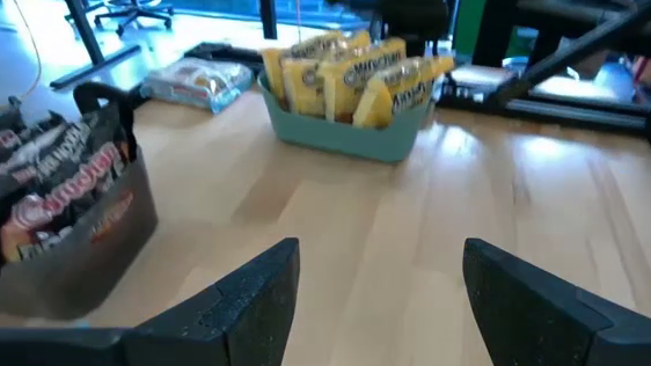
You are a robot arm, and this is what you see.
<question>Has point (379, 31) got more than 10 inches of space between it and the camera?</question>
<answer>yes</answer>
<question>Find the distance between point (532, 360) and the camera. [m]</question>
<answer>0.070 metres</answer>
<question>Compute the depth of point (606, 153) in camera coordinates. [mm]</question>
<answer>471 millimetres</answer>
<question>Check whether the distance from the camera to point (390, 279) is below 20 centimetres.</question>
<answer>no</answer>
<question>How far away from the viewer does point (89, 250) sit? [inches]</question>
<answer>11.6 inches</answer>
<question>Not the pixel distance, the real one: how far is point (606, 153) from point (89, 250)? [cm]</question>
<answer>58.5 centimetres</answer>
